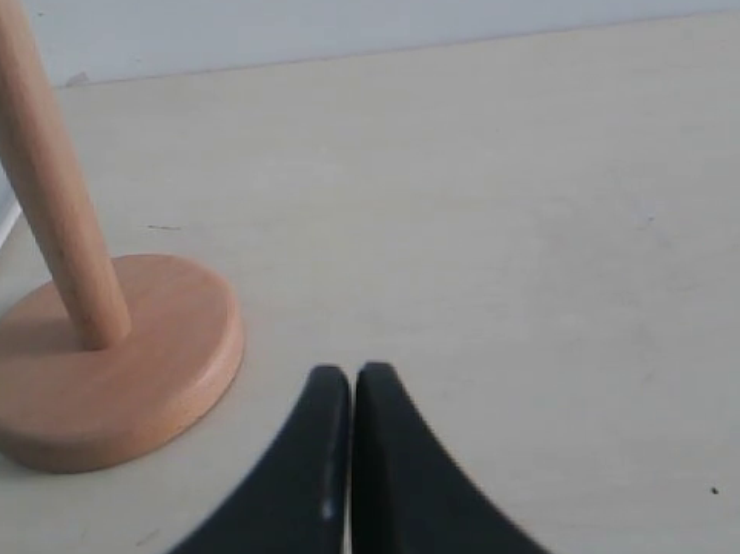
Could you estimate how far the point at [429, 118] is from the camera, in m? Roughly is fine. About 0.56 metres
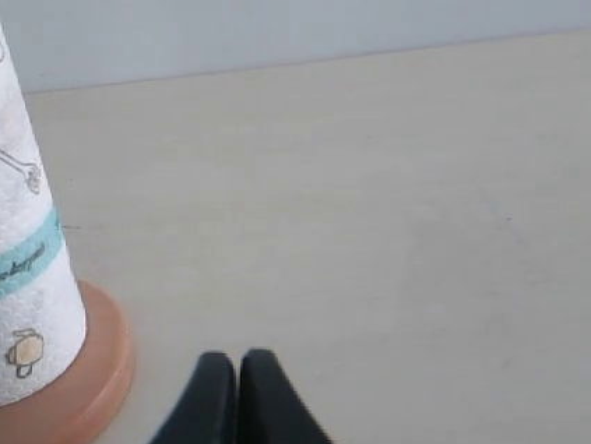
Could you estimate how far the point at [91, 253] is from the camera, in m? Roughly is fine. About 0.44 metres
